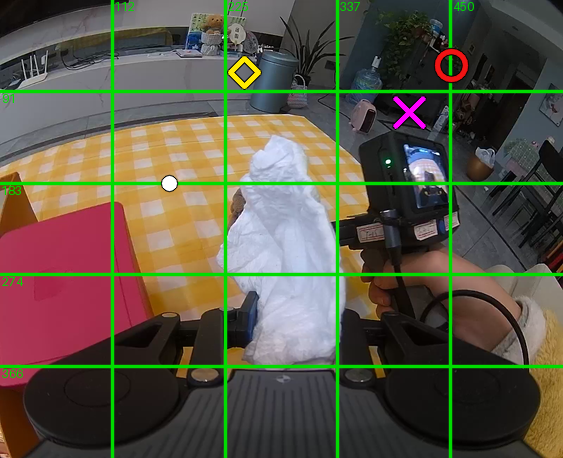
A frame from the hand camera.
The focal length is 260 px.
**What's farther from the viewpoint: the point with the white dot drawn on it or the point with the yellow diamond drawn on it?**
point with the yellow diamond drawn on it

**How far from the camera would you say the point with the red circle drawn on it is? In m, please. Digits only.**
2.09

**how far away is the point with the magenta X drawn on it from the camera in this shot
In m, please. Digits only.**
2.59

